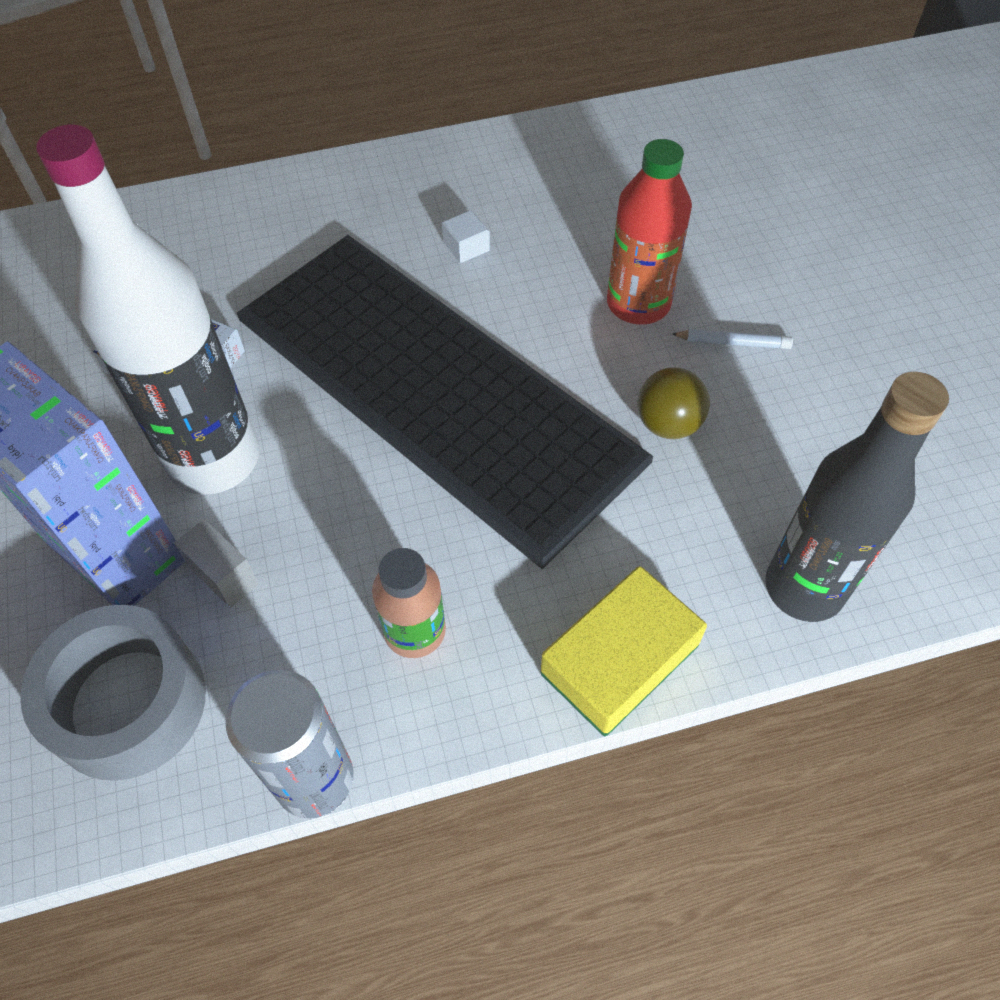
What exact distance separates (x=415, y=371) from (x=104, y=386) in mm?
264

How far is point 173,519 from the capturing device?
2.452ft

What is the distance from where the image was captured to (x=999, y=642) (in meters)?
1.625

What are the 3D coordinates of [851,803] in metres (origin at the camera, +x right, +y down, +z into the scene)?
(0.541, 0.468, 1.490)

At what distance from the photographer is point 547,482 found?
0.742 meters

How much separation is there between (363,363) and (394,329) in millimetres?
44

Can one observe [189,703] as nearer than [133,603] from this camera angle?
Yes

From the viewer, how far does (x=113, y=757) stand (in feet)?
1.990

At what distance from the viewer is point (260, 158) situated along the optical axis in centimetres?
226.5

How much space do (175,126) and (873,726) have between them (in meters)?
2.023

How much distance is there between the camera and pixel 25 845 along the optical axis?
2.043 ft

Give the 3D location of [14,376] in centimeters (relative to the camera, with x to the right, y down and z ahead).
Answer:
(-29.7, -7.6, 59.2)

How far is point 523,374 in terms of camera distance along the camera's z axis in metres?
0.796

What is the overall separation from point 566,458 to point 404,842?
0.919 m

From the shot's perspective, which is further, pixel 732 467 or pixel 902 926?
pixel 902 926

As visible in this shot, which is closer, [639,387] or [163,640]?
[163,640]

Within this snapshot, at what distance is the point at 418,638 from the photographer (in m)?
0.659
